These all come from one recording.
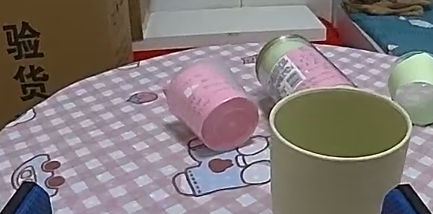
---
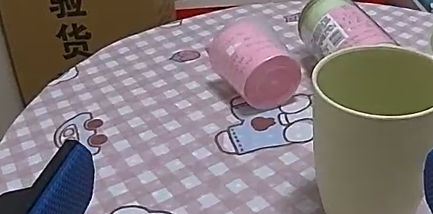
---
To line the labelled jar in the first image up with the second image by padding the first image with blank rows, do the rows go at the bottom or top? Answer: bottom
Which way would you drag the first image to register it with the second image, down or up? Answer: up
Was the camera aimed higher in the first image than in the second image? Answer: yes
